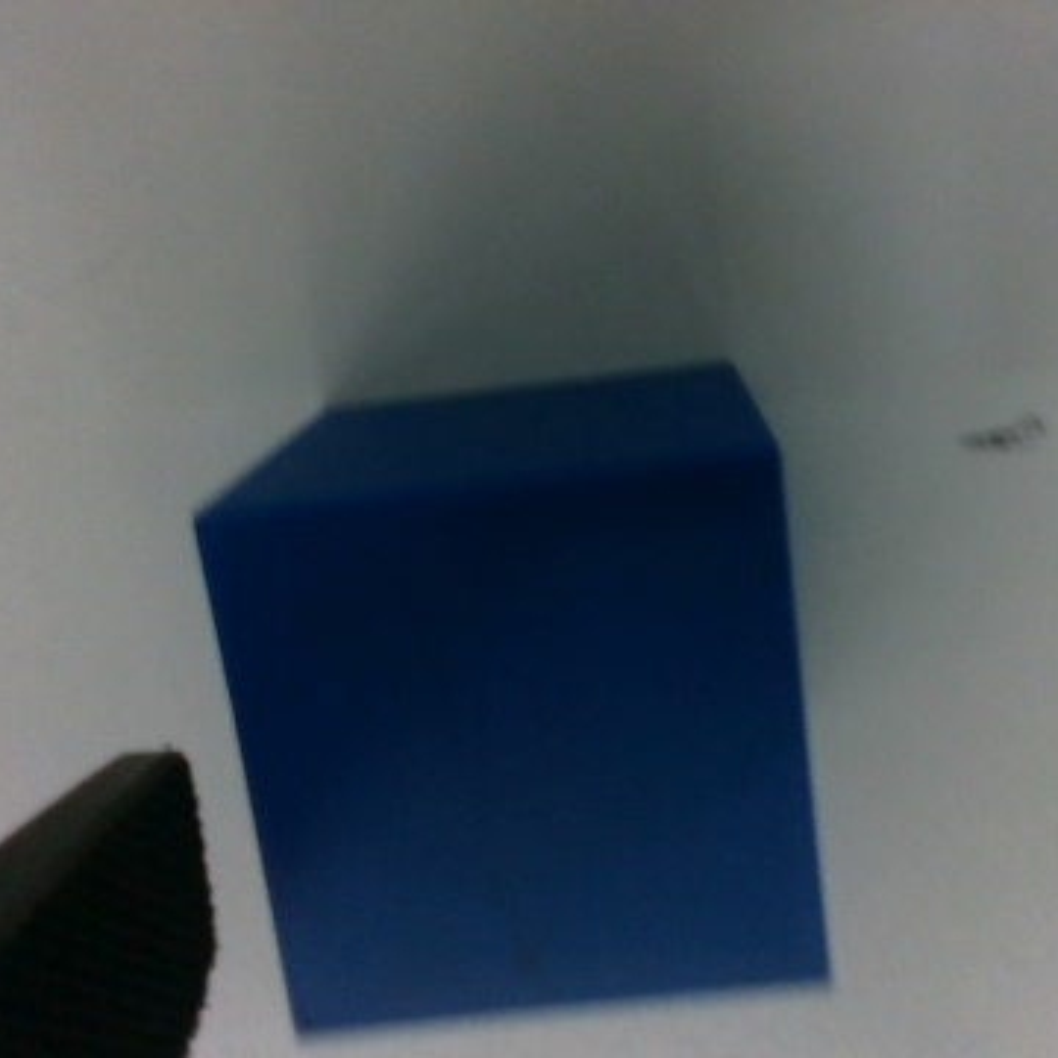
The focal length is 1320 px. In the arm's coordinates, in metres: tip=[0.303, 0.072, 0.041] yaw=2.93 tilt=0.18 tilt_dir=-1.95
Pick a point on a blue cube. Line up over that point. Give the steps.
Blue cube: at (515, 706)
Where the gripper would land: (655, 856)
Offset right in the image ≈ -0.012 m
Offset up in the image ≈ 0.015 m
Image right, in the arm's axes = (cos(yaw), sin(yaw)) = (cos(2.93), sin(2.93)) = (-0.978, 0.210)
Image up, in the arm's axes = (-sin(yaw), cos(yaw)) = (-0.210, -0.978)
Move = offset right × image right + offset up × image up = -0.012 × (-0.978, 0.210) + 0.015 × (-0.210, -0.978) = (0.009, -0.017) m
Target = tip + move = (0.303, 0.072) + (0.009, -0.017) = (0.312, 0.055) m
Length of the move = √(0.009² + (-0.017)²) = 0.019 m
Lined up before the move (within 0.02 m)? 0.019 < 0.02, so yes
